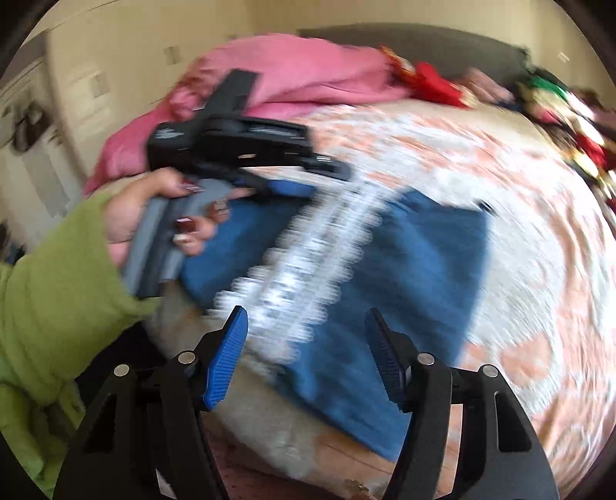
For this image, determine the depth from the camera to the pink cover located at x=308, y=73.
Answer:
0.530m
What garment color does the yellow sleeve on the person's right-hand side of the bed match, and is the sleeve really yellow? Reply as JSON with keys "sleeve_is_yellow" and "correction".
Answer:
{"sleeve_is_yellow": false, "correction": "The sleeve is green and comes in from the left side of the photo; no garment on the bed clearly matches it."}
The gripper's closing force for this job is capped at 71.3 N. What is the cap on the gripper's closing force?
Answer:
71.3 N
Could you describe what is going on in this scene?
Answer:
Someone is holding a dark handheld device over a bed where a piece of clothing is laid out. Other fabrics and clothes are heaped toward the far end of the bed, with pale cupboards behind. Two black gripper fingers reach in from the bottom of the view.
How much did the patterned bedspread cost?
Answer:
The photo can't tell me what the bedspread cost.
